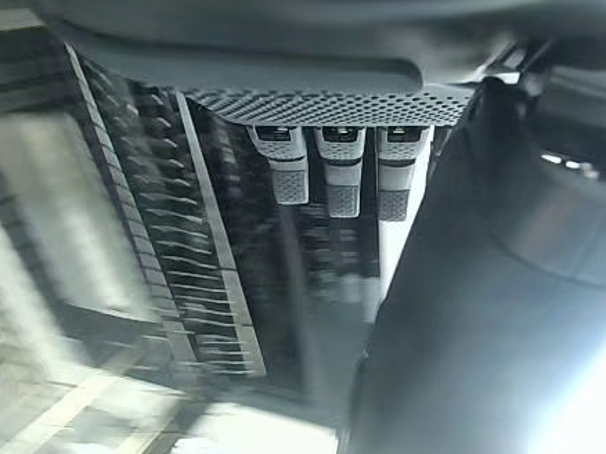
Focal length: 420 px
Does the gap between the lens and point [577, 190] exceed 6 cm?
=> no
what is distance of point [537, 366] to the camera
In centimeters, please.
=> approx. 6.1 cm
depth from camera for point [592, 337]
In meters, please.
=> approx. 0.056 m
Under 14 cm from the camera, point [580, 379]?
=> yes
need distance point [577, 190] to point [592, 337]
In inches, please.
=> approx. 0.9 in
